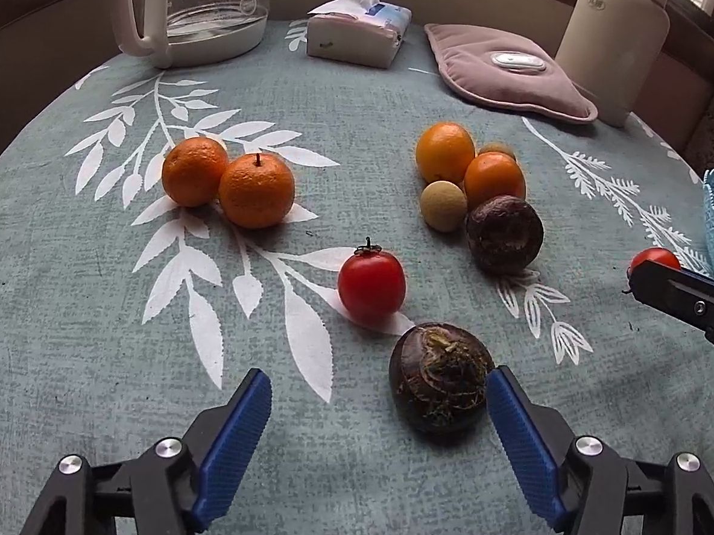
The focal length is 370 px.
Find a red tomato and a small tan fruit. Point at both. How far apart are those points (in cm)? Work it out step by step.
Red tomato: pixel (370, 276), depth ~ 14.8 cm
Small tan fruit: pixel (441, 202), depth ~ 18.9 cm
Gap across the image ~ 5.2 cm
Depth gap = 18.9 - 14.8 = 4.1 cm
Distance = sqrt(gap across the image**2 + depth gap**2) = sqrt(5.2**2 + 4.1**2) = 6.6 cm
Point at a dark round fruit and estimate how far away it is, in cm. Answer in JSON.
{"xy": [441, 366], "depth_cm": 12.7}
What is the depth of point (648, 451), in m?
0.129
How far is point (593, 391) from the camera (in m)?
0.151
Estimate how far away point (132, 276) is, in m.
0.153
